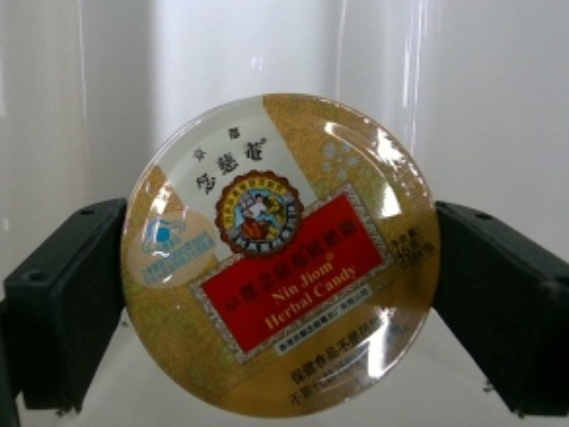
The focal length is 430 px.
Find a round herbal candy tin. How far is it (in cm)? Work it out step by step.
Position in the image: (279, 240)
Edges: (121, 255), (437, 255)
Apparent size = 437 - 121 = 316 px
Actual size ≈ 6.3 cm
Distance from the camera = focal length * actual size / apparent size = 430 * 6.3 / 316 = 8.6 cm
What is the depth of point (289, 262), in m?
0.083
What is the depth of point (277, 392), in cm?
8.4
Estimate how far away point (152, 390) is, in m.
0.212
